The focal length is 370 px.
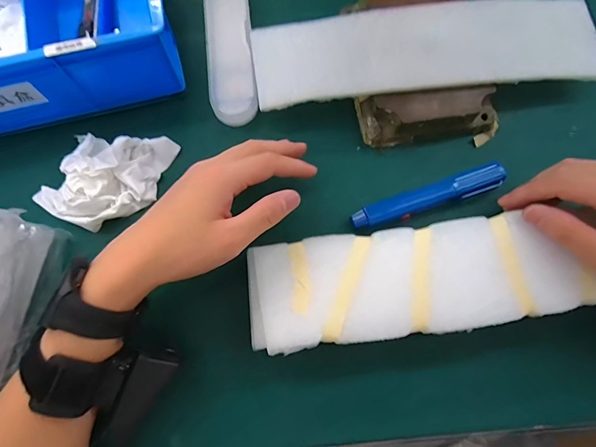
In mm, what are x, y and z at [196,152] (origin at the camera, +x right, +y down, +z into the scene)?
(-99, -69, 348)

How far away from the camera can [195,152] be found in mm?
348

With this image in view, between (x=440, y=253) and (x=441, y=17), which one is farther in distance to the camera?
(x=441, y=17)

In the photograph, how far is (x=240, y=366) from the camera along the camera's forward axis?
0.311 meters

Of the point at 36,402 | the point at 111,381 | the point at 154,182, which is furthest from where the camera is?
the point at 154,182

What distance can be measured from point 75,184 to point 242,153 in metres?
0.155

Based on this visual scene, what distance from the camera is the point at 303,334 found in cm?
27.3

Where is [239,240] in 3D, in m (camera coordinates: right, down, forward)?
(-0.040, 0.011, 0.245)

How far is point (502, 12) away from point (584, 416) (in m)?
0.357

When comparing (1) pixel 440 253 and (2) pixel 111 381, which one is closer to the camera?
(2) pixel 111 381

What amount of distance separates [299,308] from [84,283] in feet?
0.485

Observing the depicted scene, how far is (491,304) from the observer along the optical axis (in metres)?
0.287

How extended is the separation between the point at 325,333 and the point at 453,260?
4.60 inches

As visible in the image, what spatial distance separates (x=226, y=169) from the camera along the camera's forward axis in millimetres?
254

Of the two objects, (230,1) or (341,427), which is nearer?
(341,427)

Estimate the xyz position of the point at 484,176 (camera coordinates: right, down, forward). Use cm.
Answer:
(16.6, -4.3, 33.7)

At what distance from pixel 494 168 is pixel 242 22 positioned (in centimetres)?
27.3

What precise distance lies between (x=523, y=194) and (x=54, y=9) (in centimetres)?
47.6

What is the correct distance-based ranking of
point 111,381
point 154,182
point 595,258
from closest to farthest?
point 111,381
point 595,258
point 154,182

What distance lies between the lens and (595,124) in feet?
1.209

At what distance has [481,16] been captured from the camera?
336mm

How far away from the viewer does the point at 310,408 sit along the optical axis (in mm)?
313

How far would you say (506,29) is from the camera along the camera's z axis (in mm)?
336
